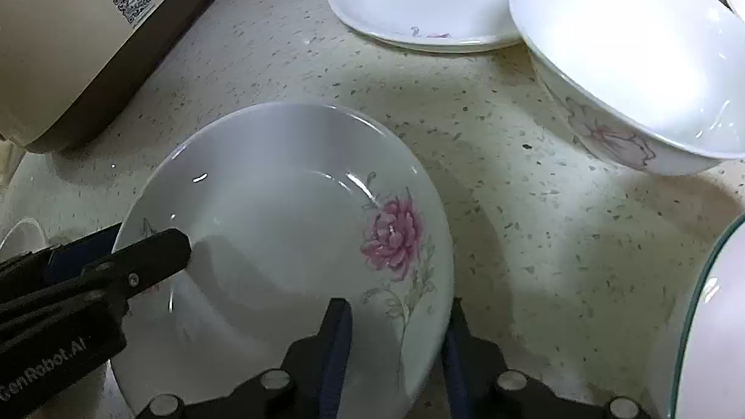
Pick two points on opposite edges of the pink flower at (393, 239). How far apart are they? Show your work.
Real span ≈ 2.7 cm
Edge pixels: (379, 270), (412, 202)
Span in pixels = sqrt((412 - 379)^2 + (270 - 202)^2) = 76 px
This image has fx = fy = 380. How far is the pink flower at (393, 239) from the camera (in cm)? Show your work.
Distance = focal length * real span / span in pixels = 380 * 2.7 / 76 = 13.5 cm
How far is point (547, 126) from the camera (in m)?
0.163
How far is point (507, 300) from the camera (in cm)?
13.6
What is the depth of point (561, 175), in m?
0.152
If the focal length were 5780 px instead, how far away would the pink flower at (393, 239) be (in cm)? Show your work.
Distance = focal length * real span / span in pixels = 5780 * 2.7 / 76 = 205.3 cm
